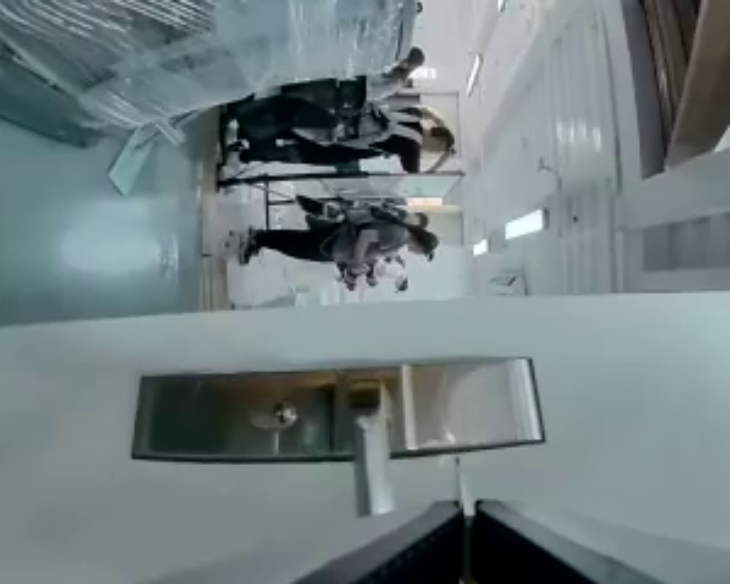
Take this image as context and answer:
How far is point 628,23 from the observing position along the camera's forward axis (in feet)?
4.65

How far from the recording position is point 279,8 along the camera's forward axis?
23.61 inches

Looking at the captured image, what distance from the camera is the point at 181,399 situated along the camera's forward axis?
0.939ft

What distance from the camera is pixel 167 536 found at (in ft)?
0.80

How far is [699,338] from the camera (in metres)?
0.26

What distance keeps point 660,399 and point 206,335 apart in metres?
0.39

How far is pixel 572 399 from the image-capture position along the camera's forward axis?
0.25 meters

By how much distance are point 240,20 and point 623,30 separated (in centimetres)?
193.8

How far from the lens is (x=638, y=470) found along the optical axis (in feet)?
0.71

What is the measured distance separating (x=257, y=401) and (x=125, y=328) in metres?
0.16

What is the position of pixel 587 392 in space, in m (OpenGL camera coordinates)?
(0.176, -0.080, -0.253)

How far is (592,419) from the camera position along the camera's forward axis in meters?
0.24

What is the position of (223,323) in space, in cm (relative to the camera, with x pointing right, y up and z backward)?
(-12.1, -2.6, -31.5)

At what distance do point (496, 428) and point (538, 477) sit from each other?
49mm

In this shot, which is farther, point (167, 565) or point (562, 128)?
point (562, 128)

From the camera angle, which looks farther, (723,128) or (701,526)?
(723,128)

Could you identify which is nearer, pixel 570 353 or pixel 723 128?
pixel 570 353

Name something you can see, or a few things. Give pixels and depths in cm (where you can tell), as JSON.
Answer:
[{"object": "lock plate", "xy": [338, 414], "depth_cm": 26.4}, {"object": "thin metal key", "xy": [462, 492]}]
